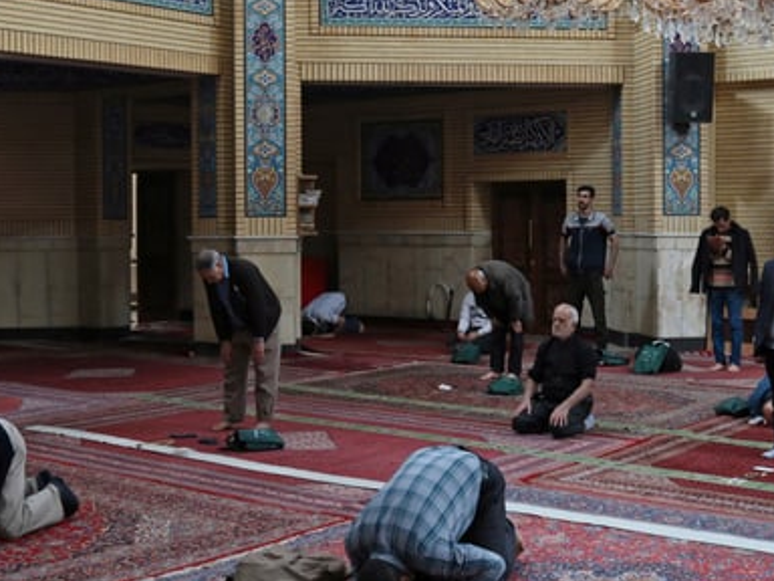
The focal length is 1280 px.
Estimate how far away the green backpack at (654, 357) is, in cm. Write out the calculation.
Opposite edges: (633, 361), (682, 361)
True span ≈ 35.0 cm
Apparent span = 682 - 633 = 49 px
Distance from the camera = focal length * true span / apparent span = 1280 * 35.0 / 49 = 914.3 cm
